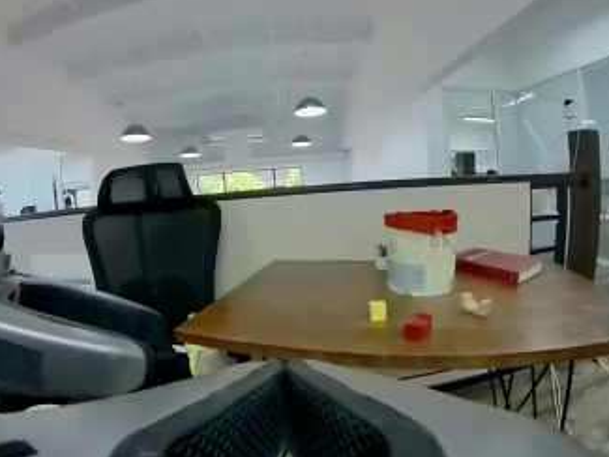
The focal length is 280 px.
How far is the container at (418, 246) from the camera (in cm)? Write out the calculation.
True size ≈ 16.0 cm
Edge pixels: (388, 252), (454, 252)
Size in the image = 454 - 388 = 66 px
Depth = focal length * true size / size in the image = 280 * 16.0 / 66 = 67.9 cm
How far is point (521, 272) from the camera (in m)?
0.602
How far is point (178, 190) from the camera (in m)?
0.995
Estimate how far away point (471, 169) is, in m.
2.551
